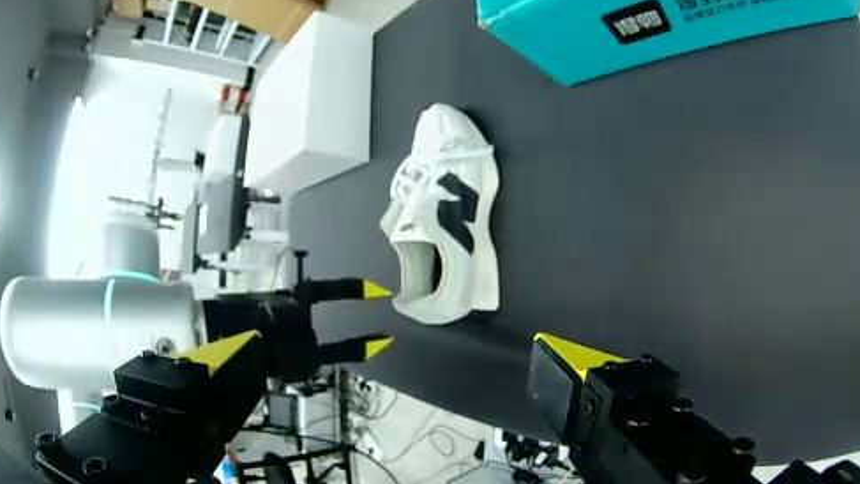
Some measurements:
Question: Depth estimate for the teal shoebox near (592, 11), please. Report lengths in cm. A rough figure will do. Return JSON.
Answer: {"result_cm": 25}

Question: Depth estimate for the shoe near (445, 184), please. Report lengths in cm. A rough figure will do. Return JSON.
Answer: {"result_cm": 43}

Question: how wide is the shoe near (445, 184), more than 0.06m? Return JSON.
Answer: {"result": true}

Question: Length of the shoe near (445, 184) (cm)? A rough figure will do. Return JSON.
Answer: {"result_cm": 27}

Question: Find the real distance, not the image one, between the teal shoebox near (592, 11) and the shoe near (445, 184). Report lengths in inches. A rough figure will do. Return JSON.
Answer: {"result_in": 10}

